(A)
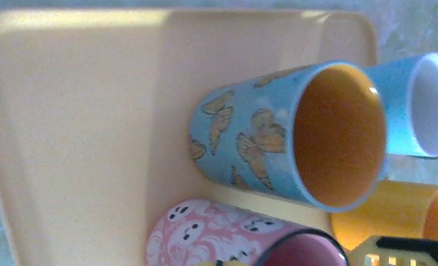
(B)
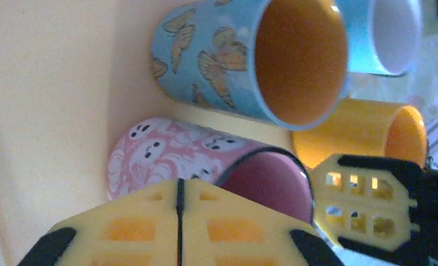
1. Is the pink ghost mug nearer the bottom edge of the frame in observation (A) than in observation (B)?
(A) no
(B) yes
(B)
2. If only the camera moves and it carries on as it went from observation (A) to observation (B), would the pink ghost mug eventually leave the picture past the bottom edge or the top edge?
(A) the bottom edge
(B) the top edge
(B)
